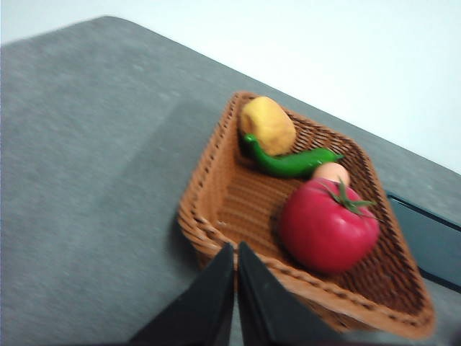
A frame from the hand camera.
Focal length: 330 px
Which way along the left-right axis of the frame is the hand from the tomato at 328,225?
Left
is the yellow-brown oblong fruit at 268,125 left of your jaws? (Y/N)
N
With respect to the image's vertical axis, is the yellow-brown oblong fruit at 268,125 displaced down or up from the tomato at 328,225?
Up
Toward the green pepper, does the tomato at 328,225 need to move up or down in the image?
Up
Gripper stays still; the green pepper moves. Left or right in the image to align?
Left
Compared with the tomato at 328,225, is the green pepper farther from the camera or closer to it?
Farther
